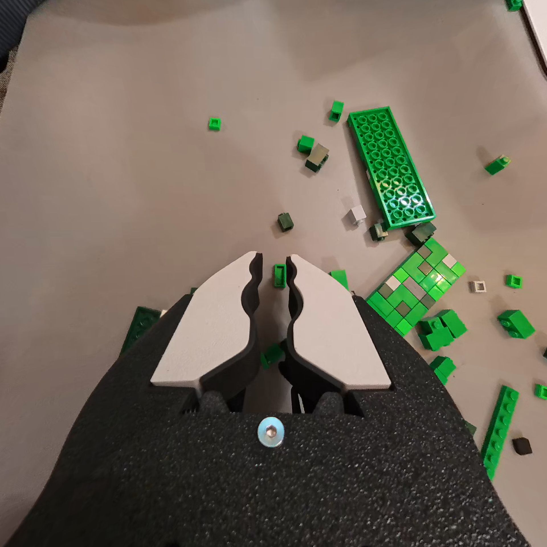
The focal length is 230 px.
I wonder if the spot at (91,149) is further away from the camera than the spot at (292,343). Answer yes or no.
yes

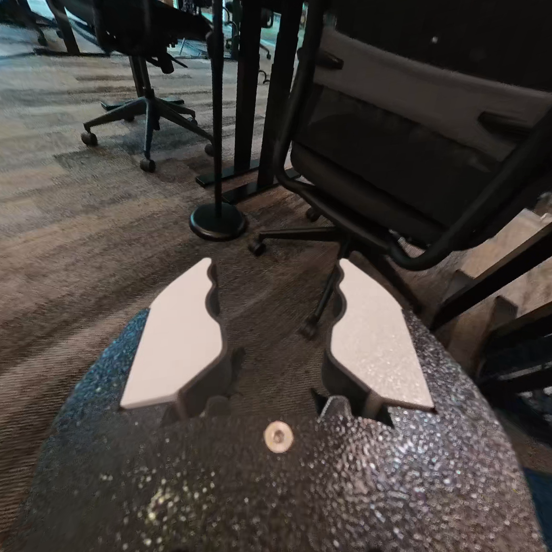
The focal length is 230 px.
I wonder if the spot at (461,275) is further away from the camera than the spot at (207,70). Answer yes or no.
no

